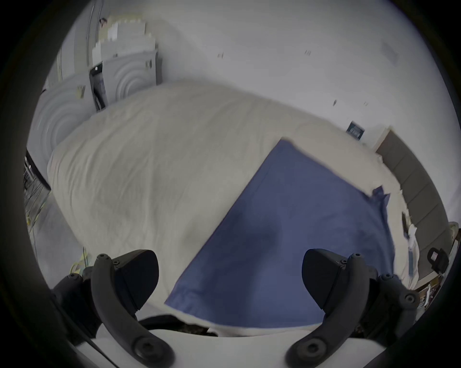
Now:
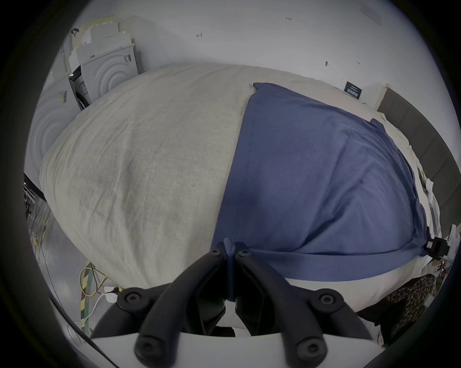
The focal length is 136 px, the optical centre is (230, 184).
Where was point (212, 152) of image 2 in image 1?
[220, 213]
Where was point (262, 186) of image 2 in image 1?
[249, 246]
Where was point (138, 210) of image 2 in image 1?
[165, 250]
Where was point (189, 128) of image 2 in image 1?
[203, 184]
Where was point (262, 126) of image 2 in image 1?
[259, 192]
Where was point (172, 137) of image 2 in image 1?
[190, 191]
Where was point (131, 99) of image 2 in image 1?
[149, 123]
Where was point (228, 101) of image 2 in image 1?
[237, 157]
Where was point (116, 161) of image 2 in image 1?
[141, 202]
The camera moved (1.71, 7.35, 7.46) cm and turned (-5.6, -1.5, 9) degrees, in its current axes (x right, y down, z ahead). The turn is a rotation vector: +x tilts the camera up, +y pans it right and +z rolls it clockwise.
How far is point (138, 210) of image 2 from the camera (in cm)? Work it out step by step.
Match in image 1: (165, 250)
Lens distortion: too large to triangulate
Depth ≈ 12.3 cm
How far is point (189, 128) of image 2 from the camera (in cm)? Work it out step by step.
Match in image 1: (203, 184)
Lens distortion: too large to triangulate
Depth ≈ 20.2 cm
